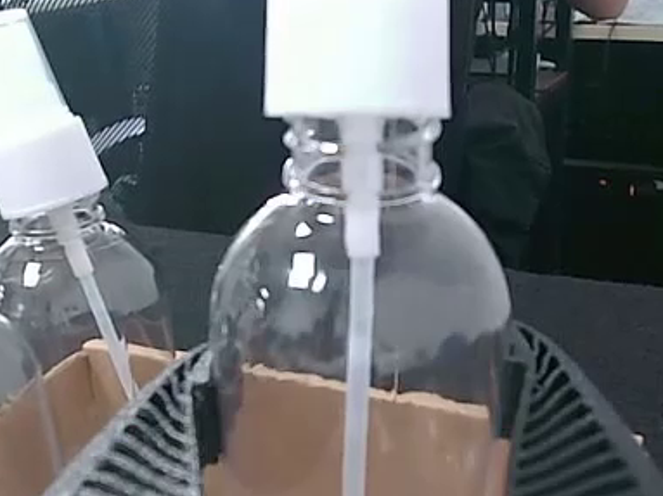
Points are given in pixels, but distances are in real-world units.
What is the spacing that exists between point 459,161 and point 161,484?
0.672 metres

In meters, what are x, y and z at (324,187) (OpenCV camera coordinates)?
(-0.001, -0.008, 0.110)

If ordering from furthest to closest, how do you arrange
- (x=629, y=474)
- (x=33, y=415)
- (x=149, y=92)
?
(x=149, y=92) > (x=33, y=415) > (x=629, y=474)

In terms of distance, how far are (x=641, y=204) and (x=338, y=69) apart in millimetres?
1650

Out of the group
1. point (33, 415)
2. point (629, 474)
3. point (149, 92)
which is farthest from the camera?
point (149, 92)

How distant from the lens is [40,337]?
16.7cm

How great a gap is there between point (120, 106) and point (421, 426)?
62.0cm

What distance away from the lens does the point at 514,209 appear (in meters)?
0.786

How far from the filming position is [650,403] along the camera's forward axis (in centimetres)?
26.4

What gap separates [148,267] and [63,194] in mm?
28

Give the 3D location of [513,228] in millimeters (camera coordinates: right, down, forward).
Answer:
(188, -19, 798)

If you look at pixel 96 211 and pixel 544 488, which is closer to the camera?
pixel 544 488

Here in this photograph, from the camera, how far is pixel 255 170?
647 mm

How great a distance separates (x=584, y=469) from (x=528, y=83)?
114.5 cm

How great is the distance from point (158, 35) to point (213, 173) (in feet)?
0.395

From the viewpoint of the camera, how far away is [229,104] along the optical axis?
618 millimetres

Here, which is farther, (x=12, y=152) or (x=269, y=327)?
(x=12, y=152)

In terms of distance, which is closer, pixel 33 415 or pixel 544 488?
pixel 544 488

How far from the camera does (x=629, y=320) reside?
311 millimetres

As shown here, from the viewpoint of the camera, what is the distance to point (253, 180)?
0.654 metres

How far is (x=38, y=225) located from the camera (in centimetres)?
16.8

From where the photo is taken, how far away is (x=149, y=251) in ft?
1.285

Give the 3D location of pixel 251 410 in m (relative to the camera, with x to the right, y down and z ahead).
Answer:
(-0.011, 0.023, 0.115)
